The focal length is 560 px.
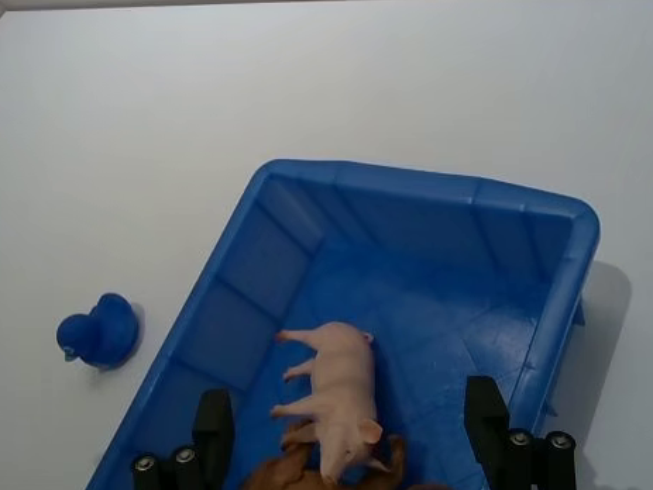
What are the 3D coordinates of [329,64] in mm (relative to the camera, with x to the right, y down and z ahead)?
(2, -145, 447)

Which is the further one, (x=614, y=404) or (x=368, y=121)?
(x=368, y=121)

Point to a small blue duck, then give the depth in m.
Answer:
[99,333], 0.369 m

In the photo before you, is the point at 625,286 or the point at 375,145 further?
the point at 375,145

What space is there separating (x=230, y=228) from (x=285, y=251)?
43mm

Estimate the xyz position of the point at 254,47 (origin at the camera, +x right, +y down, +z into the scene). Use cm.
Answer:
(-6.5, -17.8, 50.5)

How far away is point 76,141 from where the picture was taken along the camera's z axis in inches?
22.12

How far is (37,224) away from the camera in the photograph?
0.522 metres

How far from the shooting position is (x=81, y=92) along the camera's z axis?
0.608 metres

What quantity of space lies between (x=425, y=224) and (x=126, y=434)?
0.177m

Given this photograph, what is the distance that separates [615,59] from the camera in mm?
330

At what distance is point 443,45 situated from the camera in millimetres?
400

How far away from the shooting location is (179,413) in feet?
0.932

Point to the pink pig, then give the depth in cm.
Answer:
(337, 393), 25.0 cm

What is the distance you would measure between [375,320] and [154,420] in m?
0.127

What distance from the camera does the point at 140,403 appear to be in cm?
26.9

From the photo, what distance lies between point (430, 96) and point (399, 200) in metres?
0.146

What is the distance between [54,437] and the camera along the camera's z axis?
38.3 cm

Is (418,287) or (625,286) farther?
(418,287)
